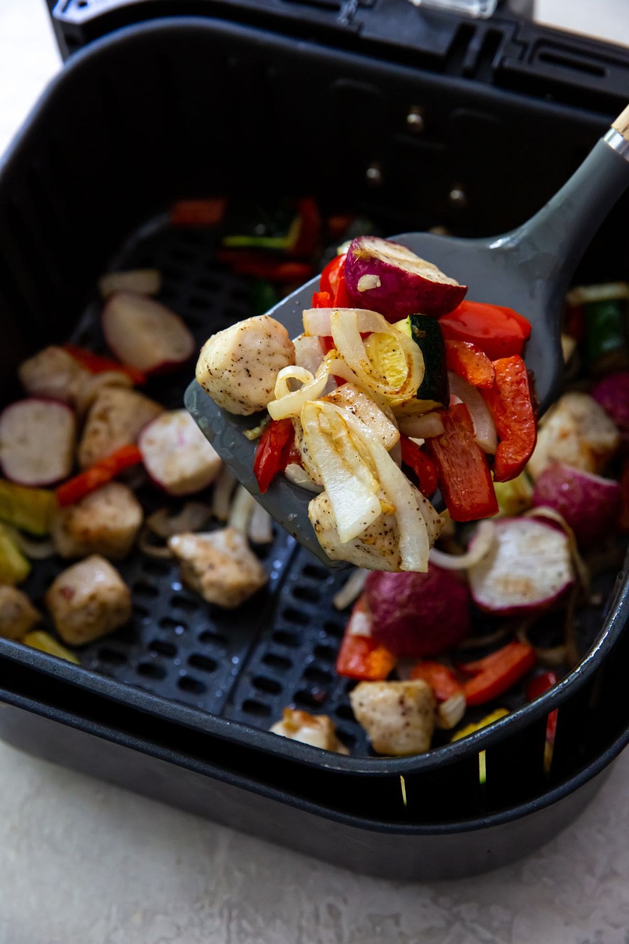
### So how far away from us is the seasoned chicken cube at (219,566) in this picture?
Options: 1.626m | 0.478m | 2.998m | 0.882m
0.478m

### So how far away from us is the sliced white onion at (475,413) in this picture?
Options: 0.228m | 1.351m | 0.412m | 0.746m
0.412m

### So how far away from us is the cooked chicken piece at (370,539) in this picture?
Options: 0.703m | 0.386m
0.386m

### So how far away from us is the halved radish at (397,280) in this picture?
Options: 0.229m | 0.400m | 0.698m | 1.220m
0.400m

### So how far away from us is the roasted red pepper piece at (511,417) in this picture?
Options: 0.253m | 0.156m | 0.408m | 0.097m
0.408m

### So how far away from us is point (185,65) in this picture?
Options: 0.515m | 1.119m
0.515m

